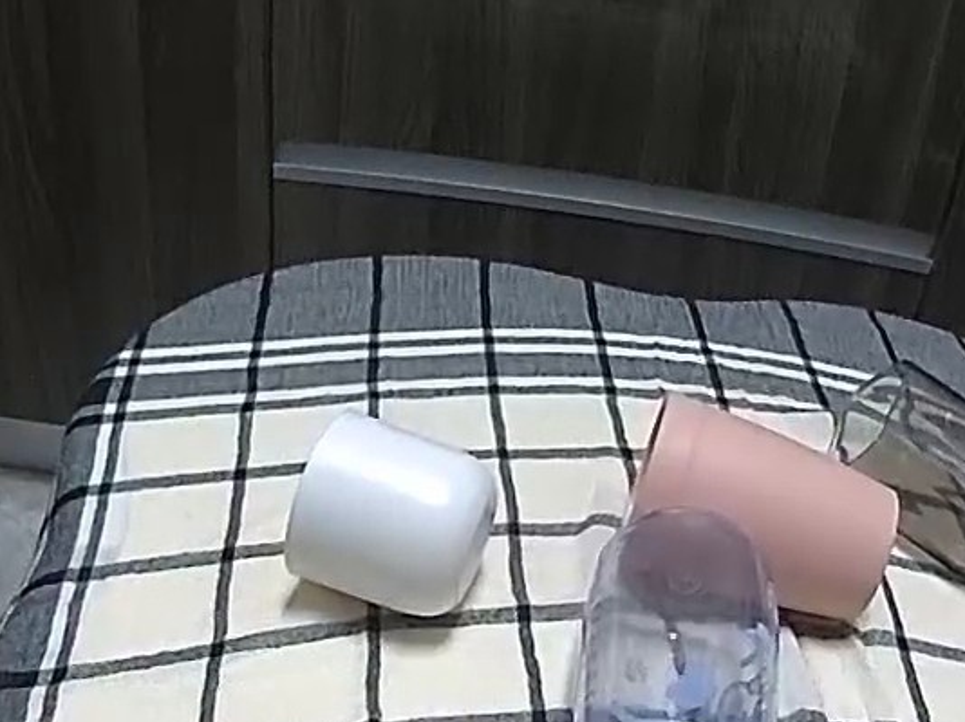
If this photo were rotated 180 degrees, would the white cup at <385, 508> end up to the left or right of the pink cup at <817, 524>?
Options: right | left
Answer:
right
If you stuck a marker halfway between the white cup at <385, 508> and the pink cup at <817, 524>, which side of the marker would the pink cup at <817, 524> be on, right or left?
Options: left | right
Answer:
right
